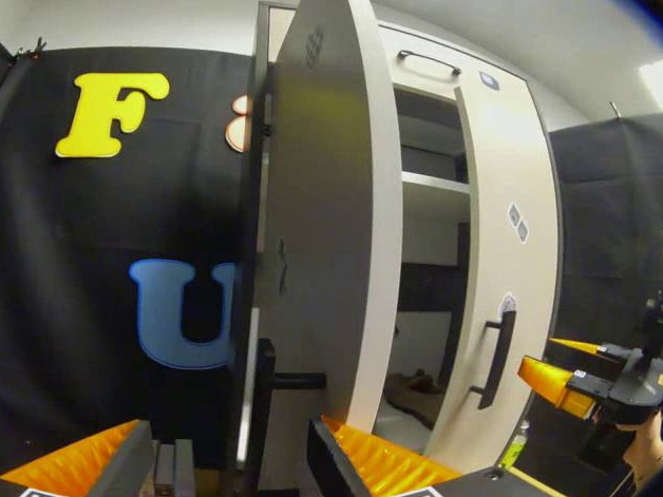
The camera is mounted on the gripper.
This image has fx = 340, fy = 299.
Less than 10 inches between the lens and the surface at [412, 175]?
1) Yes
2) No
2) No
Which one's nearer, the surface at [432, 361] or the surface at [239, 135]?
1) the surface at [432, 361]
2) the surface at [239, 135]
1) the surface at [432, 361]
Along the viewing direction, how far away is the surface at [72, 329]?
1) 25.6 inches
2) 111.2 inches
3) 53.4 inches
1) 25.6 inches
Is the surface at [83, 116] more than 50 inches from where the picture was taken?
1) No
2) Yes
1) No
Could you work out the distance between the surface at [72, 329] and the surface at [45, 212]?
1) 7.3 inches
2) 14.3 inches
2) 14.3 inches
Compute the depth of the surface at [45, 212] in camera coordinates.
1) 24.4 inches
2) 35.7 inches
1) 24.4 inches
